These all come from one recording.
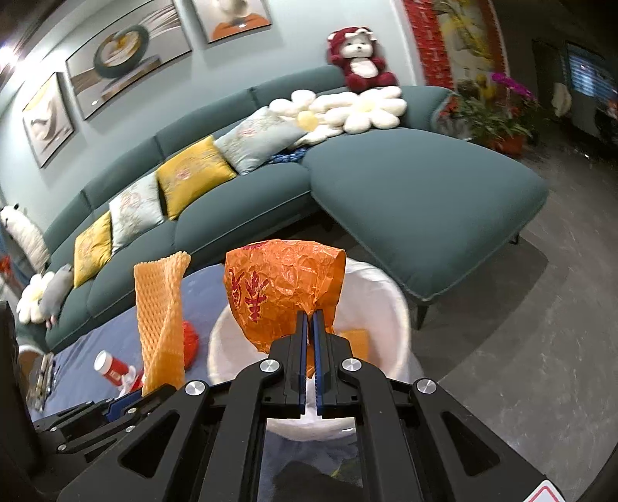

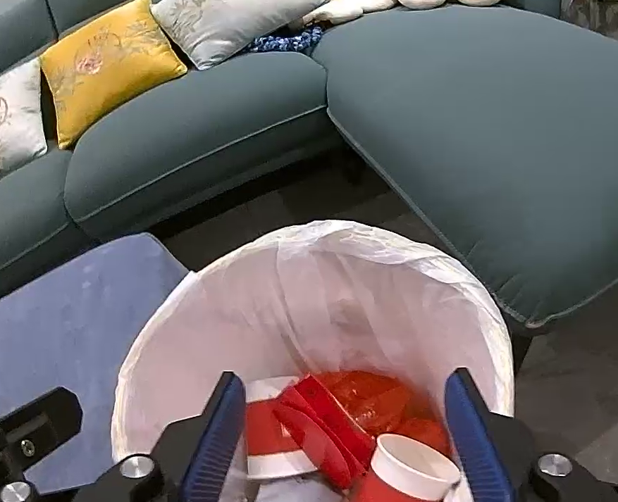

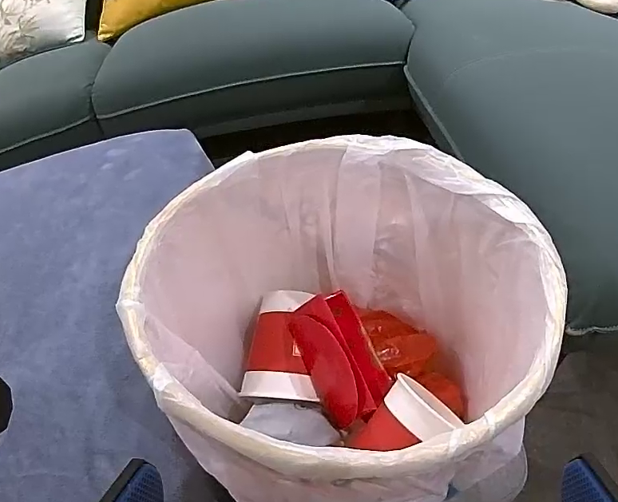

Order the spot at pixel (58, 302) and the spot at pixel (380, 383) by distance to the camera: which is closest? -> The spot at pixel (380, 383)
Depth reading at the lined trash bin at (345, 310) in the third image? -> 363 mm
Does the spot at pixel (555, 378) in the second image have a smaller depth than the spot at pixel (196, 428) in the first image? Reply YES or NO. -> NO
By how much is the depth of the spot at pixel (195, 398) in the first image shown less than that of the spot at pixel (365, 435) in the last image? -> 255 mm
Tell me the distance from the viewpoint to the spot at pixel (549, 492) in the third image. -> 631 mm
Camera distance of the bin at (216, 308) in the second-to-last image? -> 344 mm
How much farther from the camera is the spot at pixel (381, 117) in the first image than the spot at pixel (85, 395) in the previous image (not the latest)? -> 759 mm
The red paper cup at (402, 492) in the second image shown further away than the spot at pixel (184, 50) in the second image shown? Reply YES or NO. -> NO
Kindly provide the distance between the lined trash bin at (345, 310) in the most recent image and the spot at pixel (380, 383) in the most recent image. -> 60 mm
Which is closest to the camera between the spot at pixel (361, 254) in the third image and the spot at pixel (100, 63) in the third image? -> The spot at pixel (361, 254) in the third image
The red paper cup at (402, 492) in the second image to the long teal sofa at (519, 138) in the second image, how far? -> 540 mm
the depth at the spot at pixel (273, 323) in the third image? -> 389 mm
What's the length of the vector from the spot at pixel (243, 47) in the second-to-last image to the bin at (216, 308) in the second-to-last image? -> 1024 mm
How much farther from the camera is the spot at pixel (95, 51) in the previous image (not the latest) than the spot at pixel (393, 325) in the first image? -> 846 mm
